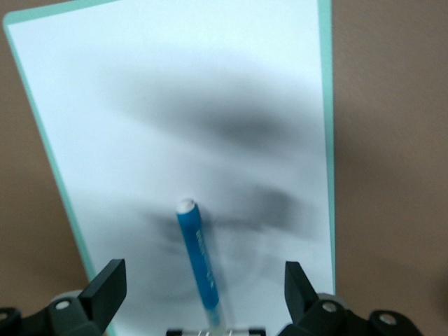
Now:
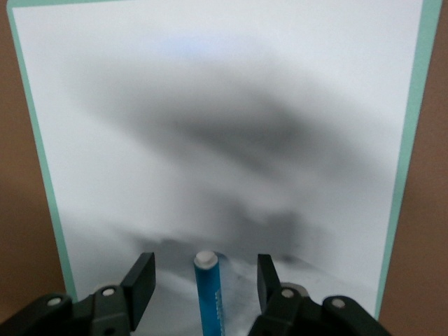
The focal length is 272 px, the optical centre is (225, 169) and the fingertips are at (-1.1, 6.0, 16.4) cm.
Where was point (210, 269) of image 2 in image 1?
[188, 212]
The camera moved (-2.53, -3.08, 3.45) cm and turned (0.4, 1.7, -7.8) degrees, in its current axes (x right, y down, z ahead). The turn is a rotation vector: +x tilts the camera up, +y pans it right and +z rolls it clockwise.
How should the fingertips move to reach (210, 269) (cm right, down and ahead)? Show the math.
Match in image 1: (188, 212)
Lens distortion: small
Without the rotation = (188, 212) rotated by (-0.4, -1.7, 7.8) degrees = (174, 208)
Shift in y = 208 - 269 = -61 px
Pixels from centre = 208 - 169 = 39 px
Depth = (focal length * move down - pixels from centre * move ahead) / shift = (272 * (-3.08) - 39 * 3.45) / (-61) = (-837.76 - 134.55) / (-61) = -972.31 / (-61) = 15.9 cm
Right of the camera = (x - centre x) * depth / focal length = (210 - 225) * 15.9 / 272 = -0.9 cm
Down from the camera = (y - centre y) * depth / focal length = (269 - 169) * 15.9 / 272 = 5.8 cm
From the fingertips = (right, down, depth) - fingertips = (-0.9, 5.8, 15.9) - (-1.1, 6.0, 16.4) = (0.2, -0.2, -0.5) cm
Between the fingers? yes
